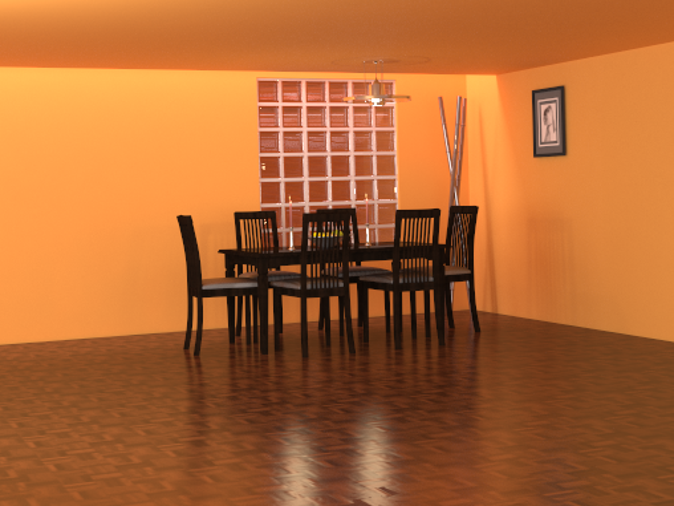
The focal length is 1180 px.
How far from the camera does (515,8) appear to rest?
17.2 feet

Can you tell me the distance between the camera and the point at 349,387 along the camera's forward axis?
554 centimetres

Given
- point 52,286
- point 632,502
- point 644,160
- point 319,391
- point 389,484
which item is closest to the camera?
point 632,502

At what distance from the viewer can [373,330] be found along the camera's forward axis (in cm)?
775

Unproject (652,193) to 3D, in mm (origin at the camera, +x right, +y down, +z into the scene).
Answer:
(1846, -351, 6897)

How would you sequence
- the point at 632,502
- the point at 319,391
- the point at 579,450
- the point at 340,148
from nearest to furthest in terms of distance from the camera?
the point at 632,502, the point at 579,450, the point at 319,391, the point at 340,148

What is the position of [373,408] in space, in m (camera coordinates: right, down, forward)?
(0.15, 0.65, 4.99)

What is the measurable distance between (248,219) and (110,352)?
1.28 meters

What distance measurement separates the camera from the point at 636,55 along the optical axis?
6958 mm

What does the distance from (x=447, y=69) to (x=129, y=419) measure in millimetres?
3907

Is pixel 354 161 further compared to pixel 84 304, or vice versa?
pixel 354 161

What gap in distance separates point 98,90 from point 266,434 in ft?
12.6

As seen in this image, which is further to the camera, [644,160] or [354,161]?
[354,161]

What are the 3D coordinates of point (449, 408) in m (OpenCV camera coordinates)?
(0.47, 0.65, 4.95)

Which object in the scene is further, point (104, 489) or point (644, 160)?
point (644, 160)

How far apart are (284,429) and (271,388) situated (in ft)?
3.18

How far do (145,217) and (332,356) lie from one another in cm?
195

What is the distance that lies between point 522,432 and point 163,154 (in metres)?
4.11

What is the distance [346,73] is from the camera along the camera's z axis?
838cm

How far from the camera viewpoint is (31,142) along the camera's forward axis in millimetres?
7505

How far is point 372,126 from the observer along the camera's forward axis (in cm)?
849

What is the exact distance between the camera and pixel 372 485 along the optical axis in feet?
12.2

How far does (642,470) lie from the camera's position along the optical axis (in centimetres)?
381
